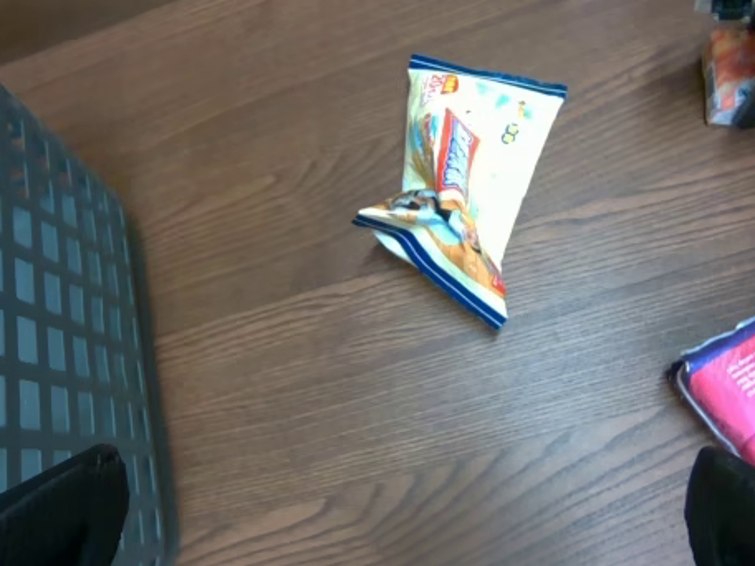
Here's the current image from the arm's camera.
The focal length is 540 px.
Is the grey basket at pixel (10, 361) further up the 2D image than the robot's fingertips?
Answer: Yes.
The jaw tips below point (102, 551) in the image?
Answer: No.
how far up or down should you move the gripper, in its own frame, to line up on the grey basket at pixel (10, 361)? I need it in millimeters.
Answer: Shift 84 millimeters down.
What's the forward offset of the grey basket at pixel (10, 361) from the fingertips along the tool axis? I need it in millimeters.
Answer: About 158 millimeters.
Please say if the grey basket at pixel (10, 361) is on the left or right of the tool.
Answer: Left, as far as I can tell.
